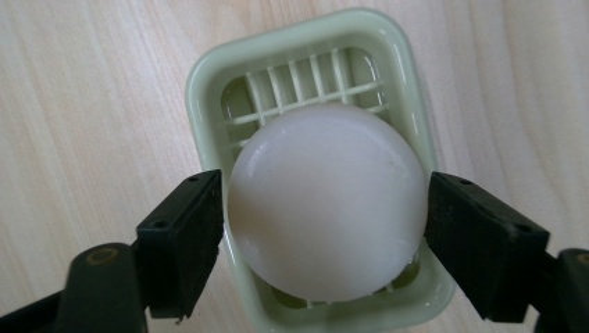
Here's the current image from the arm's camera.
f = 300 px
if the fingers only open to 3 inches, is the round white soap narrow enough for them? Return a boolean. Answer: true
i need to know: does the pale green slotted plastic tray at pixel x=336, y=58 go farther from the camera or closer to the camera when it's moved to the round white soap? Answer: closer
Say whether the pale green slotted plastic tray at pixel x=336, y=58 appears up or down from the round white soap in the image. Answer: up
